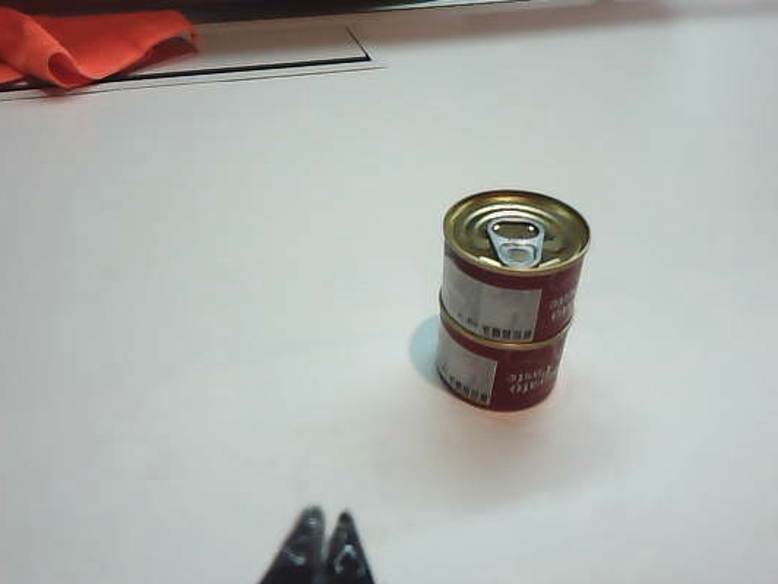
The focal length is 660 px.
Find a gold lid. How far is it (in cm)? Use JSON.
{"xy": [518, 233], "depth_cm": 24.1}
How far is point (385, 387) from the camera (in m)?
0.284
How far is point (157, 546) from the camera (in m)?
0.225
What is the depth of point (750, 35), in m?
0.666
